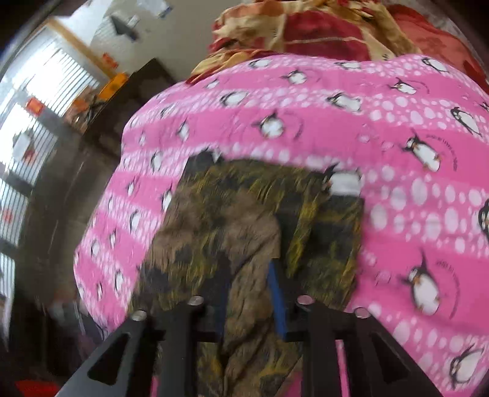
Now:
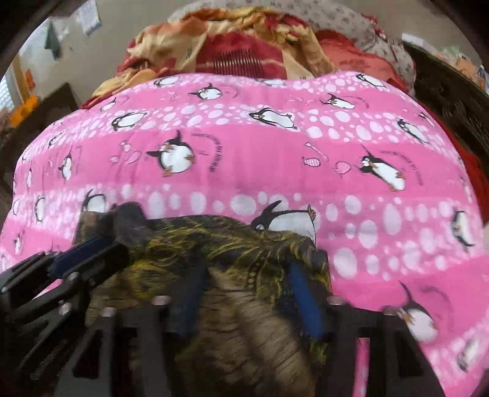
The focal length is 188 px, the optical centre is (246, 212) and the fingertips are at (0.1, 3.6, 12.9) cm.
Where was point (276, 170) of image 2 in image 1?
[339, 142]
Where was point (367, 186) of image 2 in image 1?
[403, 162]
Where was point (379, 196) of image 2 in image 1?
[412, 171]
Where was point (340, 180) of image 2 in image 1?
[382, 154]
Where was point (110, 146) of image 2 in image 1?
[221, 118]
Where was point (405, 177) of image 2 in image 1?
[441, 160]
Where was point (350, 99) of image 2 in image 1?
[414, 84]
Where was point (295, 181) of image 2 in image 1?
[350, 151]
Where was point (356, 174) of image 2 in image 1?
[397, 151]
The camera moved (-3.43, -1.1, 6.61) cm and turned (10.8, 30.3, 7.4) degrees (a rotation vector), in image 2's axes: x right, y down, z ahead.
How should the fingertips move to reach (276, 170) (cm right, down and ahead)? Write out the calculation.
Match in image 1: (339, 142)
Lens distortion: too large to triangulate
Depth by eye ≈ 13.6 cm
Right of the camera ≈ 2.3 cm
Down from the camera ≈ -3.2 cm
From the fingertips = (right, down, depth) - fingertips = (2.3, -3.2, 13.6) - (0.1, 3.6, 12.9) = (2.2, -6.8, 0.7) cm
Between the fingers? no
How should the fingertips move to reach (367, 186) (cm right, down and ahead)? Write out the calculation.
Match in image 1: (403, 162)
Lens distortion: too large to triangulate
Depth by eye ≈ 12.3 cm
Right of the camera ≈ 9.5 cm
Down from the camera ≈ -2.1 cm
From the fingertips = (right, down, depth) - fingertips = (9.5, -2.1, 12.3) - (0.1, 3.6, 12.9) = (9.4, -5.7, -0.6) cm
Between the fingers? no
